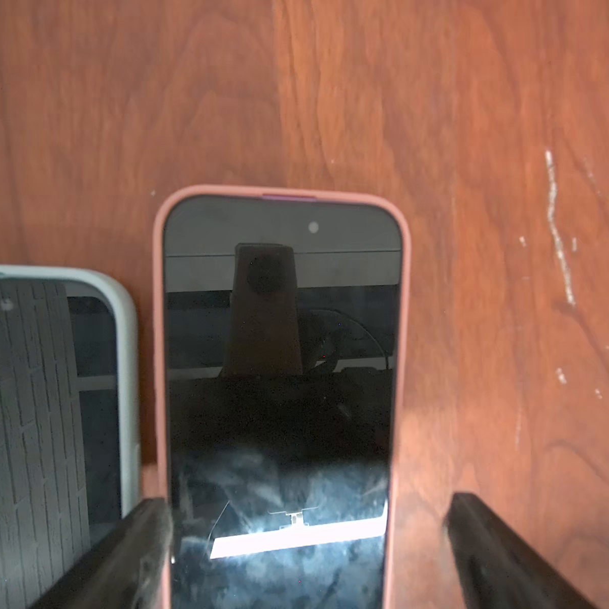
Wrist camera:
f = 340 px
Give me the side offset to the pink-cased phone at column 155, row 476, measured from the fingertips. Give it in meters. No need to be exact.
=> Left 0.05 m
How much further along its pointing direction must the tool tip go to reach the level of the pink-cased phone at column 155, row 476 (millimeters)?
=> 16 mm
